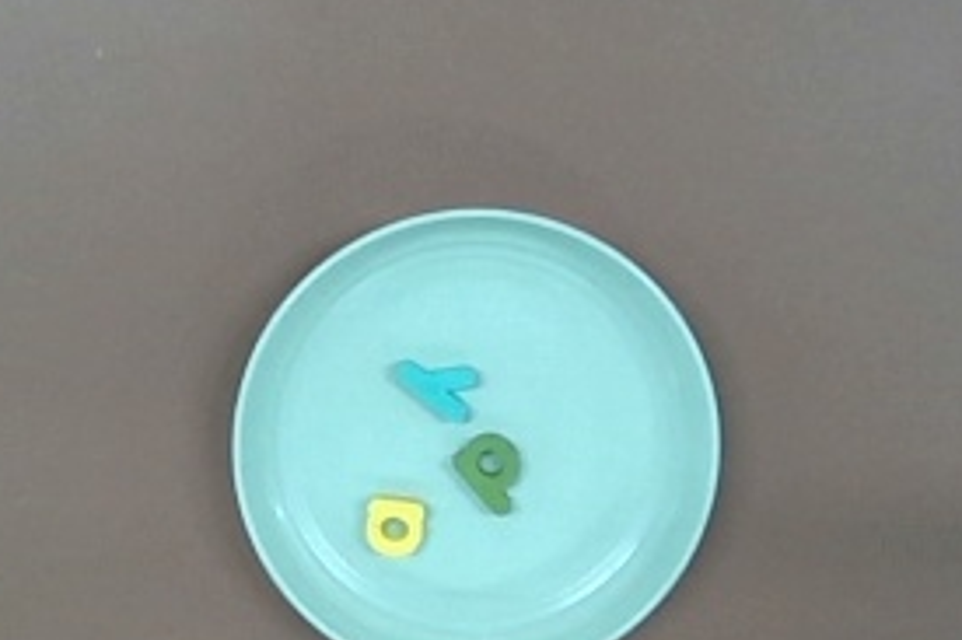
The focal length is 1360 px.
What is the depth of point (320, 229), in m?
0.56
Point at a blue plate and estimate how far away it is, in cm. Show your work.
Location: (477, 431)
Opposite edges: (236, 447), (718, 447)
Apparent size = 718 - 236 = 482 px
Actual size ≈ 19.8 cm
Depth = focal length × actual size / apparent size = 1360 × 19.8 / 482 = 55.9 cm
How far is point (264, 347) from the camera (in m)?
0.55
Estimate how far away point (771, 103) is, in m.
0.55
